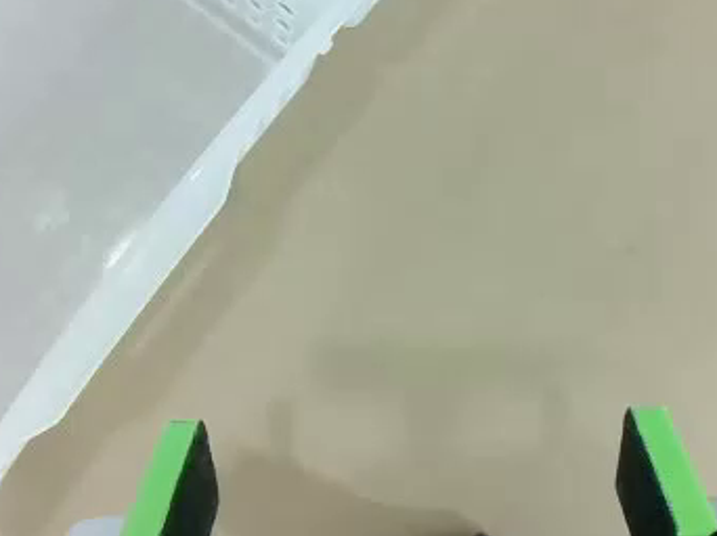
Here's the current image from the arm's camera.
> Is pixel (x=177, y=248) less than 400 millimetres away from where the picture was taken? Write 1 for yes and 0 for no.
1
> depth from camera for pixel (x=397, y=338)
264 millimetres
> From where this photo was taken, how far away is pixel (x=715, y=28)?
286 millimetres
